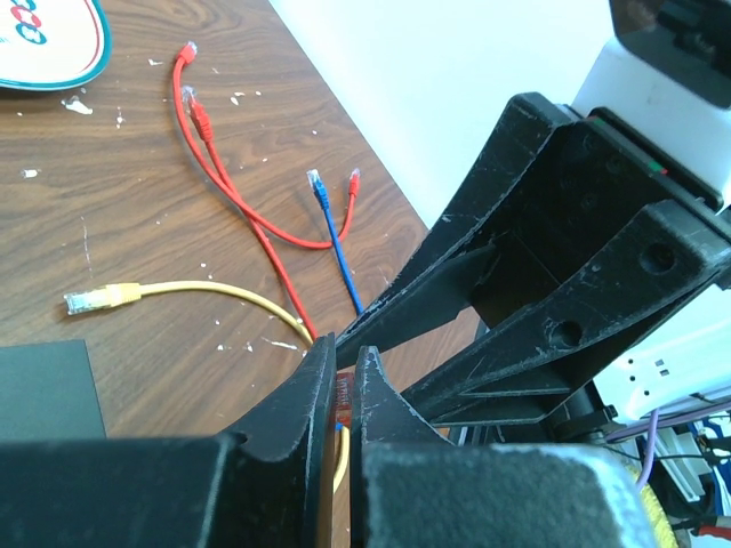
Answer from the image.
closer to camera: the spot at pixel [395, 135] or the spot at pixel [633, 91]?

The spot at pixel [633, 91].

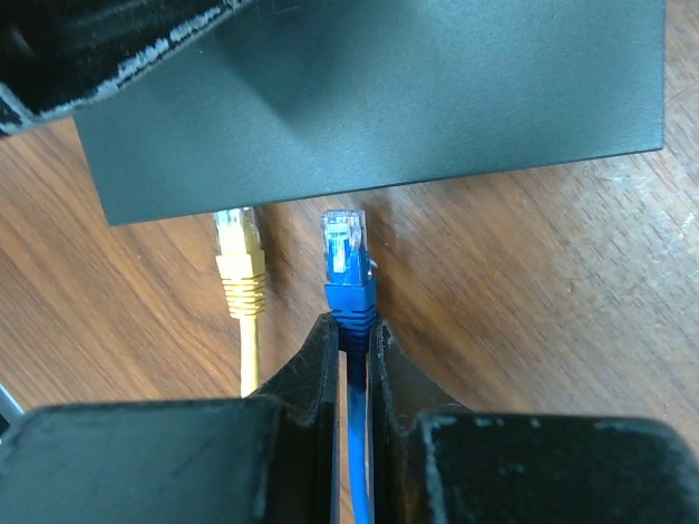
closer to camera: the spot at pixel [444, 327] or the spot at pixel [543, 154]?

The spot at pixel [543, 154].

